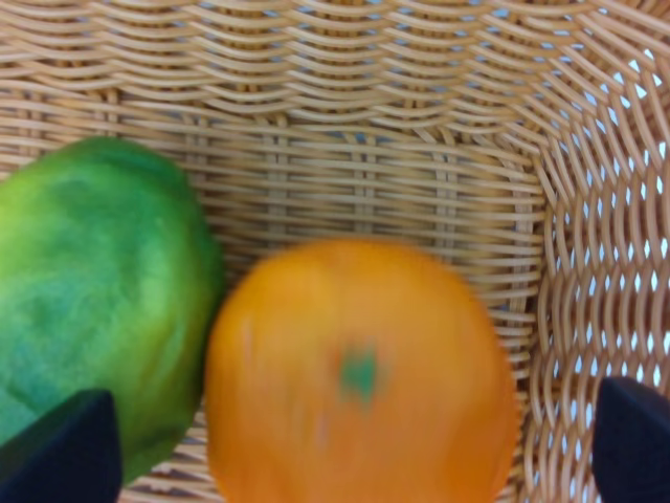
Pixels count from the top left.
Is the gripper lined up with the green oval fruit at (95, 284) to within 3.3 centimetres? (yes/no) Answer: no
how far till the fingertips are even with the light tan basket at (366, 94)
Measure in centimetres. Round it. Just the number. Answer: 9
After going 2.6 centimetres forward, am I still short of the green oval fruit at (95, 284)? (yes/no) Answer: no
